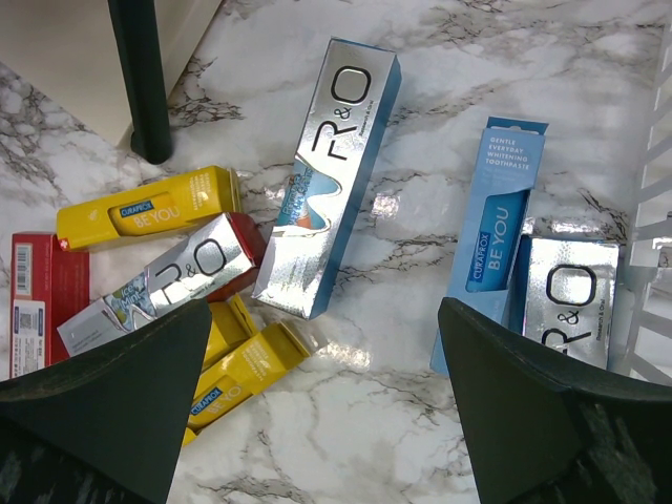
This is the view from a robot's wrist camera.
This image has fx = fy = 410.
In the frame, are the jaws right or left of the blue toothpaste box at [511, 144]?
Left.
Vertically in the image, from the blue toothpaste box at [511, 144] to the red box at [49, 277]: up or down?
Down.
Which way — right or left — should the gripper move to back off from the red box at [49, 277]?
Right.
